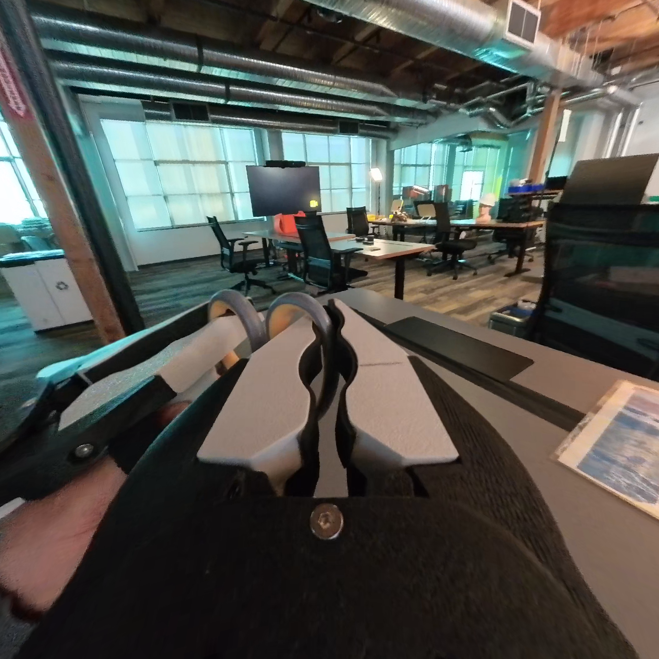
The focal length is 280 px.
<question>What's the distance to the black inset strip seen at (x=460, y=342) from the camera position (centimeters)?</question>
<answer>roughly 51.1 cm</answer>
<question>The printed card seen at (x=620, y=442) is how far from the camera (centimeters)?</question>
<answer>roughly 29.1 cm</answer>
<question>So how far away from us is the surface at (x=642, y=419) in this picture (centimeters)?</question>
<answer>roughly 31.7 cm</answer>
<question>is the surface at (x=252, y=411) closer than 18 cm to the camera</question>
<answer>yes</answer>
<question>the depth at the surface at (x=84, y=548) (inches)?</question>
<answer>roughly 4.9 in</answer>
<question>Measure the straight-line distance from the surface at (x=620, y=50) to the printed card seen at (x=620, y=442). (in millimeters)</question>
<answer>roughly 7707 mm</answer>
